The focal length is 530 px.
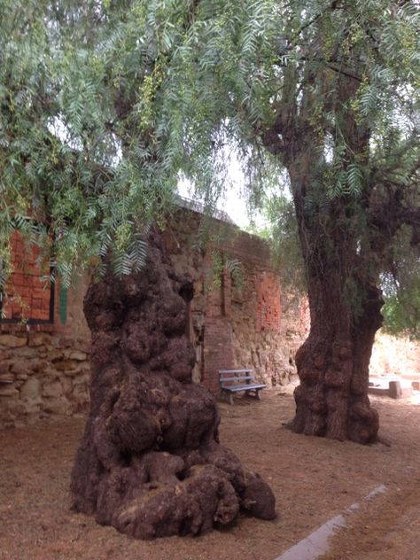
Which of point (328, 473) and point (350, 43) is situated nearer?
point (350, 43)

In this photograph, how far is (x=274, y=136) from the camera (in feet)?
26.6

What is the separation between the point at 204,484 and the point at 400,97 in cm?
403

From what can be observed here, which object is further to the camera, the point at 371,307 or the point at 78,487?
the point at 371,307

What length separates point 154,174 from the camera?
4441mm

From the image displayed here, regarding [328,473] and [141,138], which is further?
[328,473]

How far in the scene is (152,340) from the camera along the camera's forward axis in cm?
488

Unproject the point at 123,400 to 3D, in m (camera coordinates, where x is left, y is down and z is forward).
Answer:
(0.72, 1.00, 4.43)

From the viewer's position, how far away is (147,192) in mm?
4352

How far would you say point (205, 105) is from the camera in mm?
4477

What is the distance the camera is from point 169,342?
16.4 feet

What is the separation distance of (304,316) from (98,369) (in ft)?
39.7

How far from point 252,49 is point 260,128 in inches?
96.3

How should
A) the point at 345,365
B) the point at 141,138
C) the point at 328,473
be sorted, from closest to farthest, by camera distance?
the point at 141,138 → the point at 328,473 → the point at 345,365

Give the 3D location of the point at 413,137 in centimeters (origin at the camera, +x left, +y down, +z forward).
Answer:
(-263, -184, 689)

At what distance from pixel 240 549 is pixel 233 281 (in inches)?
342

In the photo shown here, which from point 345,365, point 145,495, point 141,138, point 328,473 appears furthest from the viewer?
point 345,365

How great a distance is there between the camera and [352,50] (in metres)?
5.57

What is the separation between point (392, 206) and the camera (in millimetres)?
8062

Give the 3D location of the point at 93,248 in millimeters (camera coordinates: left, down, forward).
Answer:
(930, -251, 4258)

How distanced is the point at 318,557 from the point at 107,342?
251 cm

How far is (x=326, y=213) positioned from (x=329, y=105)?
4.97 ft

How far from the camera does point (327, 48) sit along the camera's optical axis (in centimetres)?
524
